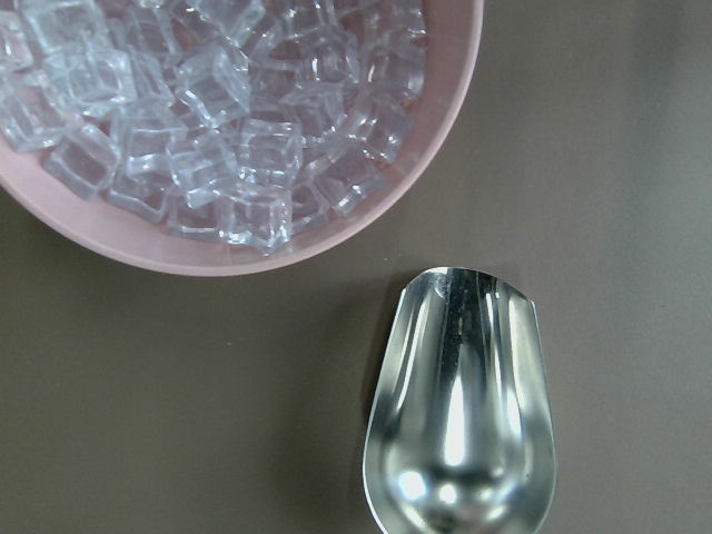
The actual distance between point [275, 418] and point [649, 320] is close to 222 mm.
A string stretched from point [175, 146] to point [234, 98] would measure 33 mm.
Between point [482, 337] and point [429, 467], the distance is 74 mm.
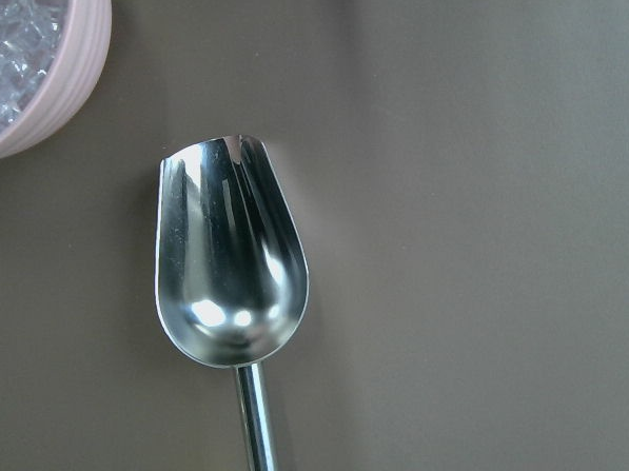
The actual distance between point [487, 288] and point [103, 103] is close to 289 mm.
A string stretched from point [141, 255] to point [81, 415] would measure 130 mm.
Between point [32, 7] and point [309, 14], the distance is 166 mm.
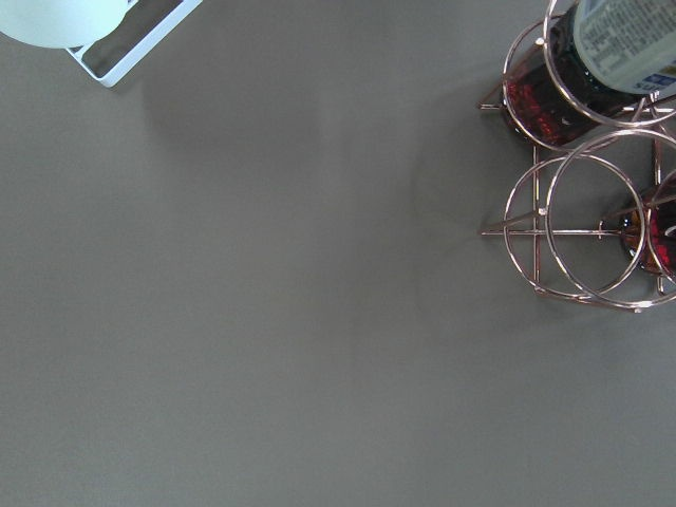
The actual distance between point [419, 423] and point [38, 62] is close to 378 mm.
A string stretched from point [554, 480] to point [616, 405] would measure 70 mm.
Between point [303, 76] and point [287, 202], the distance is 92 mm.
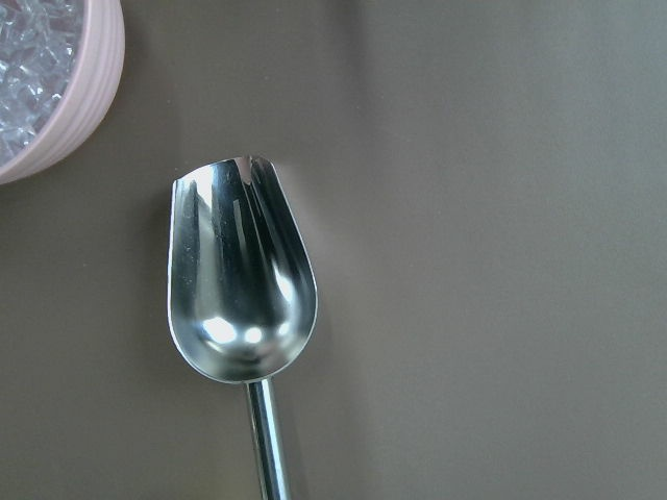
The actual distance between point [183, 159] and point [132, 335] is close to 134 mm.
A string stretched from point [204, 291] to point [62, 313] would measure 127 mm.
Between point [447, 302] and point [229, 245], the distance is 150 mm.
